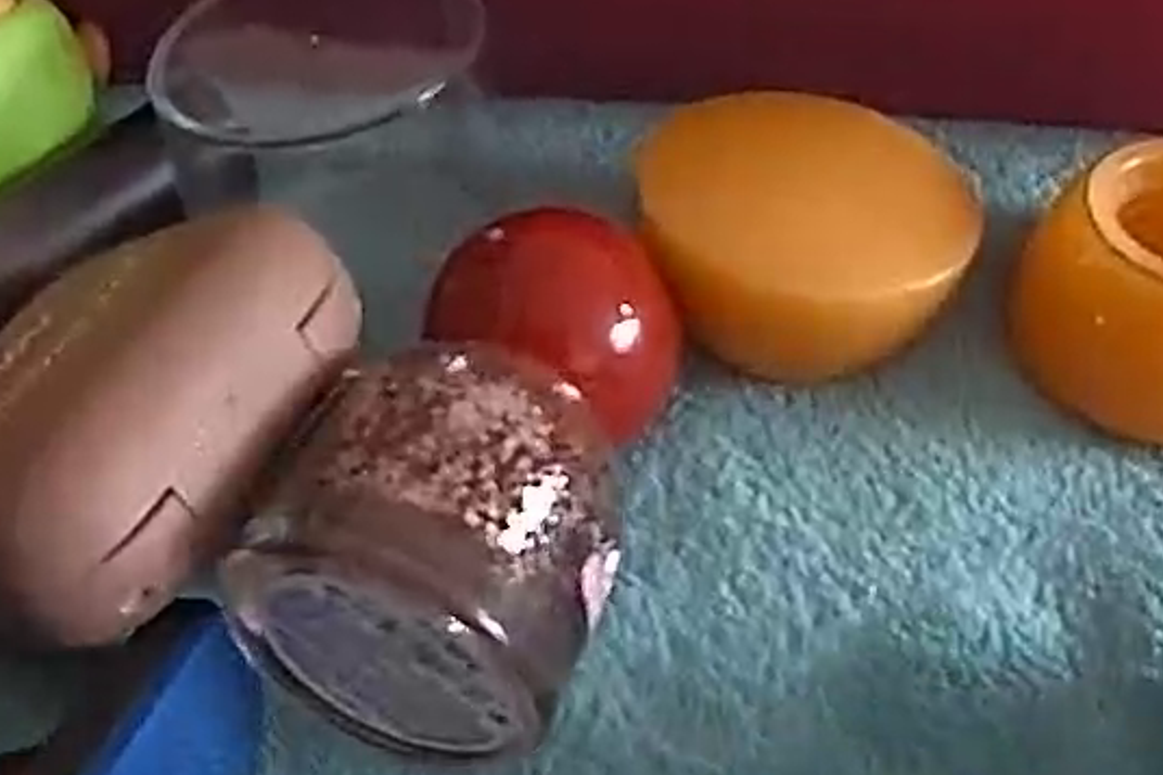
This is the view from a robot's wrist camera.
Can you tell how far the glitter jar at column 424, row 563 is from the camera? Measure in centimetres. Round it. The depth is 10 cm.
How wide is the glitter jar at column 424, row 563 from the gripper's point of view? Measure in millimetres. Roughly 29 mm.
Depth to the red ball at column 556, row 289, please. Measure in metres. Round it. It's roughly 0.13 m from the lens.
